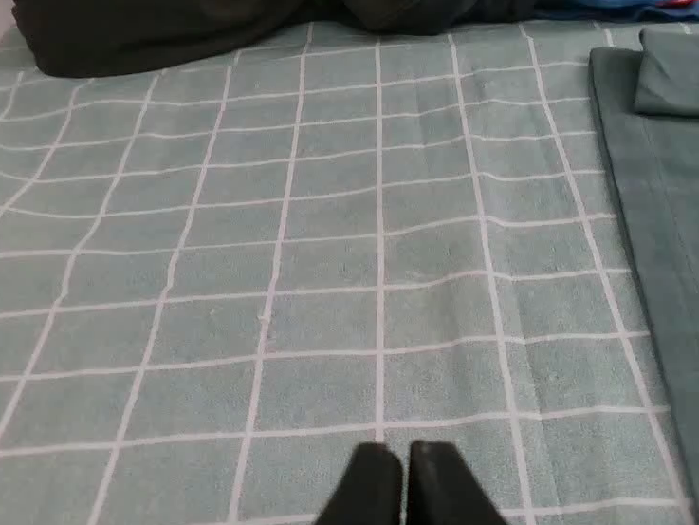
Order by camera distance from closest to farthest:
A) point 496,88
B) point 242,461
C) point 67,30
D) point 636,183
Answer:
point 242,461
point 636,183
point 496,88
point 67,30

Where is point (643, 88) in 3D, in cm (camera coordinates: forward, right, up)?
(45.4, 15.7, 9.2)

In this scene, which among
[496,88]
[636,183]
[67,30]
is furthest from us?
[67,30]

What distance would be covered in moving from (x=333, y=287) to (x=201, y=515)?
0.122 metres

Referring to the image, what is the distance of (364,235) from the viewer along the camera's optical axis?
397 mm

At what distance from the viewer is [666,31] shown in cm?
49.5

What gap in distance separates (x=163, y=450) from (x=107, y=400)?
0.039 m

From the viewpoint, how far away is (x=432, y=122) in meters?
0.475

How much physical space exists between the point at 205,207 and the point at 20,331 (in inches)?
4.29

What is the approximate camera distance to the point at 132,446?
308 mm

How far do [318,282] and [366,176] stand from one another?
0.089 m

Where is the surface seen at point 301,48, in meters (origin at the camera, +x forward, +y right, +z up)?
(0.578, -0.032, 0.142)

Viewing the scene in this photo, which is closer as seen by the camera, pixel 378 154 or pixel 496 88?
pixel 378 154

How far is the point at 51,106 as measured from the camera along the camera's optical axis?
54.9 cm

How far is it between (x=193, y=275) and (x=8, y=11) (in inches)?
17.20

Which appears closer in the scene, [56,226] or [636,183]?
[636,183]

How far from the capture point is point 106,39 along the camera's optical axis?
1.861ft

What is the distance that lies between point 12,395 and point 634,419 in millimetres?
234

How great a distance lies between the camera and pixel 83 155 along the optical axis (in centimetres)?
49.4

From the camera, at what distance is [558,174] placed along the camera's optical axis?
41.9 cm

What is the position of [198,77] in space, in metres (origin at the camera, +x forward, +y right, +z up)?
(0.562, -0.097, 0.119)

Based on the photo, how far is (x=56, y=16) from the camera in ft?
1.867

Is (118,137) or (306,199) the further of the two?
(118,137)
